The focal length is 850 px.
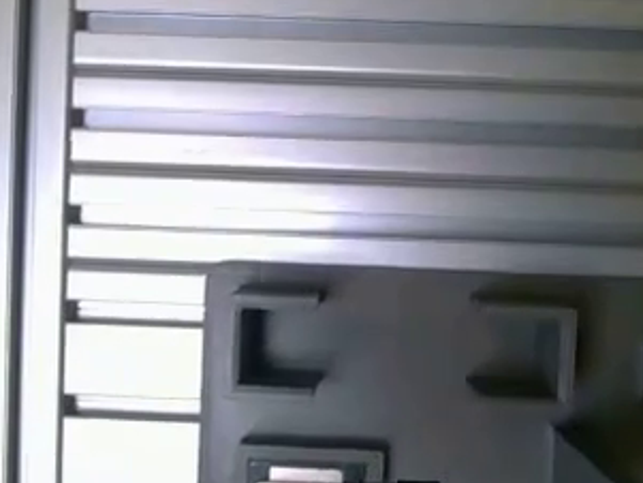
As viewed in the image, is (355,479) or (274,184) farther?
(274,184)

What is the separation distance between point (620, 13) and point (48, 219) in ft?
0.82

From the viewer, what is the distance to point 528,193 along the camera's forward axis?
34.5 cm

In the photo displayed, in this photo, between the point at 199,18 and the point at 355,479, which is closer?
the point at 355,479

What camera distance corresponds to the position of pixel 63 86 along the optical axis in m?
0.35

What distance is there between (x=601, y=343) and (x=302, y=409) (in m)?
0.12

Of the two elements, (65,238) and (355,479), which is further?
(65,238)

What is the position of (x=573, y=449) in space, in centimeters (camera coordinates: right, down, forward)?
(9.4, 7.8, 31.3)

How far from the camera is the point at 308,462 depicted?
331 millimetres

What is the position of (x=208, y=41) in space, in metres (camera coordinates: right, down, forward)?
(-0.046, -0.082, 0.348)

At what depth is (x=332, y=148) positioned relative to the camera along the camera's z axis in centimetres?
34.7

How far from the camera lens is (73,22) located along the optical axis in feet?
1.15

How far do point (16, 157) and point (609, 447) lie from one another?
10.69 inches

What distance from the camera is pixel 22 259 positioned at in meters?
0.36

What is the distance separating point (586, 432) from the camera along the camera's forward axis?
1.115ft

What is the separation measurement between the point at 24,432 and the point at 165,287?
0.289 ft

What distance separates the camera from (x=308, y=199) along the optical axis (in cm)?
34.8

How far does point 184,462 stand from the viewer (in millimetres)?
351

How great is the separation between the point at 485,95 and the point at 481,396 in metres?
0.12

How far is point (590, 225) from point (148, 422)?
20.0 centimetres

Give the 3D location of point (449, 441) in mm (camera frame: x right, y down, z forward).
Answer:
(52, 81, 341)
